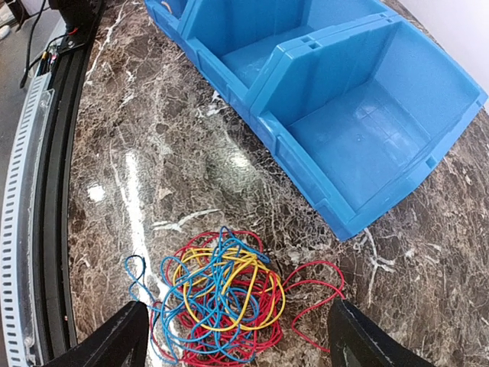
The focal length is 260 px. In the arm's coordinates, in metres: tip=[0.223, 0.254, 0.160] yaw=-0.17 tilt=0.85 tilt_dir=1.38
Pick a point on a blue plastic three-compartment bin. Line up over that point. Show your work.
Blue plastic three-compartment bin: pixel (355, 102)
Where the gripper would land: (236, 302)
Gap right in the image ~ 0.161 m
Gap up in the image ~ 0.233 m
Image right, in the arm's axes = (cos(yaw), sin(yaw)) = (cos(-0.17), sin(-0.17)) = (0.986, -0.169)
Image up, in the arm's axes = (-sin(yaw), cos(yaw)) = (0.169, 0.986)
Move = gap right * image right + gap up * image up = 0.161 * (0.986, -0.169) + 0.233 * (0.169, 0.986) = (0.198, 0.203) m
New position = tip + move = (0.223, 0.254) + (0.198, 0.203) = (0.421, 0.457) m
Length of the move = sqrt(0.198**2 + 0.203**2) = 0.284 m
Lined up before moving (within 0.02 m)? 0.284 >= 0.02, so no
